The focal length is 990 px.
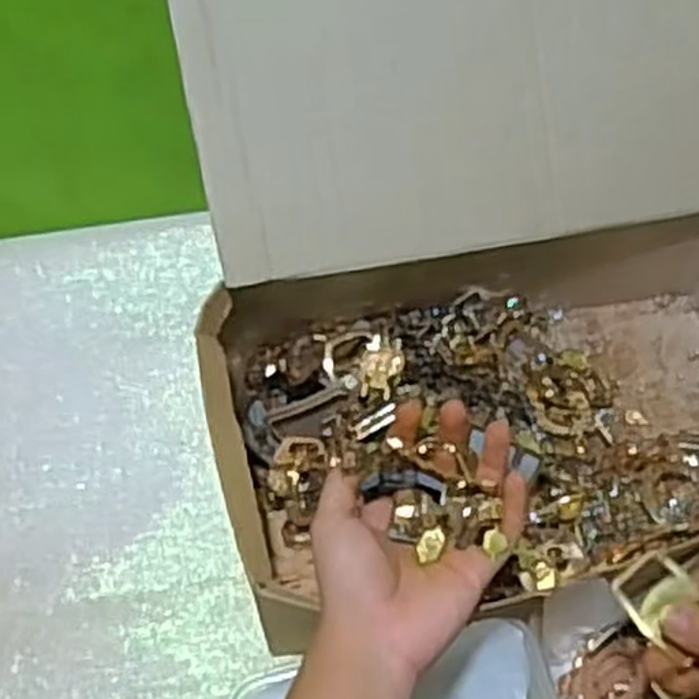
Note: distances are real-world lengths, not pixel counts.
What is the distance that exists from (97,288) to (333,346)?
190 millimetres

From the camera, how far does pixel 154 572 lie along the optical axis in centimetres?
60.4

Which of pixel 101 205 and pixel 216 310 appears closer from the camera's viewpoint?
pixel 216 310

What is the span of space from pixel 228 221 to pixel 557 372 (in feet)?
0.761

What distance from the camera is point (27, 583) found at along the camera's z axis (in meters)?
0.602

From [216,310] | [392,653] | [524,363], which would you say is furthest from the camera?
[524,363]

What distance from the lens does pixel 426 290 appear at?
0.628 m

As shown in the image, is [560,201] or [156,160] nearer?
[560,201]

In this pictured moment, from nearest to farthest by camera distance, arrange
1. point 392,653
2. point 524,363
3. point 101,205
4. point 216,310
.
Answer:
1. point 392,653
2. point 216,310
3. point 524,363
4. point 101,205

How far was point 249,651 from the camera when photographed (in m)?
0.575

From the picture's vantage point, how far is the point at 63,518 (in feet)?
2.043

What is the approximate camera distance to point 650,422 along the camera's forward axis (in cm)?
63.0

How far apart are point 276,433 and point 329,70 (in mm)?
217

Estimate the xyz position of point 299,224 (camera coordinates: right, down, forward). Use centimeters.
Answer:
(-2.7, -7.0, 57.9)

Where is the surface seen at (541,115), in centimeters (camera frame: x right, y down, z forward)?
(11.3, -13.6, 58.0)

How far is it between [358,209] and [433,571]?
22.3cm

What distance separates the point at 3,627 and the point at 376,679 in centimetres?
27.2

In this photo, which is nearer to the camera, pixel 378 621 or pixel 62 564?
pixel 378 621

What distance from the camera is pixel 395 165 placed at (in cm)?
58.1

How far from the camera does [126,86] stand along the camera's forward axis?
2.084 ft

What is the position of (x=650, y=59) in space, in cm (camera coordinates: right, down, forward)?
(17.8, -17.0, 57.9)

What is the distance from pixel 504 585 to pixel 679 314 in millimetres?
251

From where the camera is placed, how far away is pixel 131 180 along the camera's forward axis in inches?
27.45
